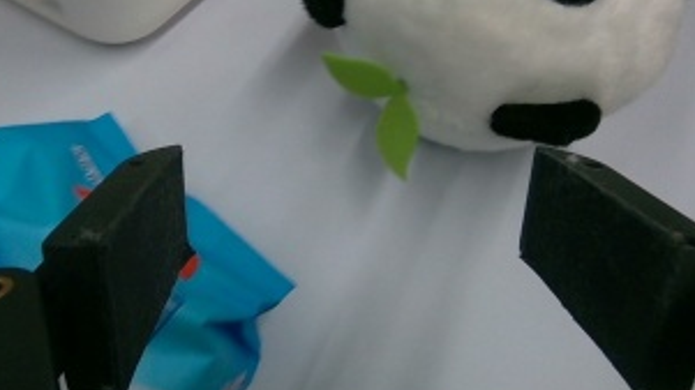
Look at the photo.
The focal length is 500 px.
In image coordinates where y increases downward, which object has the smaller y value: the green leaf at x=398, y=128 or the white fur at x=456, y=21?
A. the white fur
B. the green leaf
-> A
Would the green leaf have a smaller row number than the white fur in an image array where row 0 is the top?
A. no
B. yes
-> A
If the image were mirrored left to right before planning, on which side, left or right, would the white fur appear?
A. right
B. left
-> B
